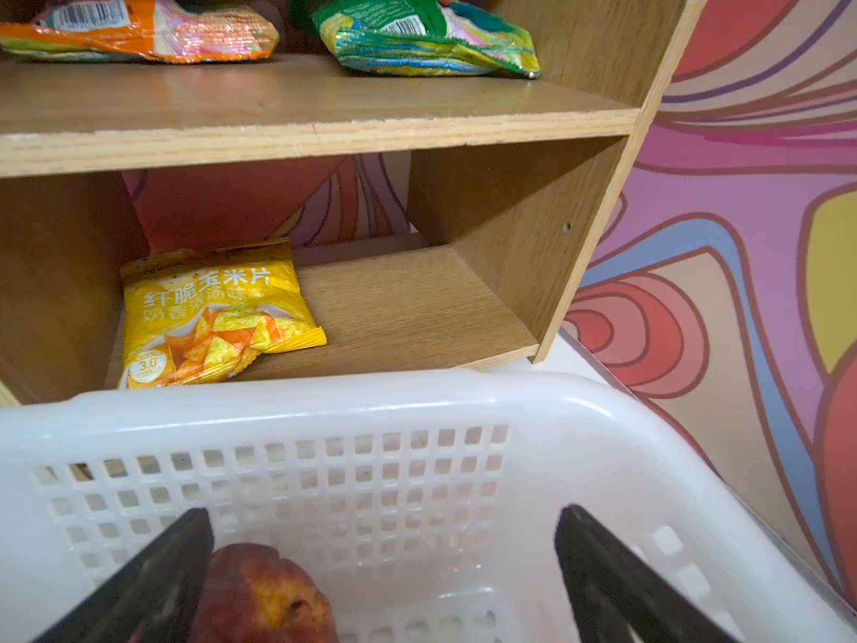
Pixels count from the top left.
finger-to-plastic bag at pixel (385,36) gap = 22.3 cm
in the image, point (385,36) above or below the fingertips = above
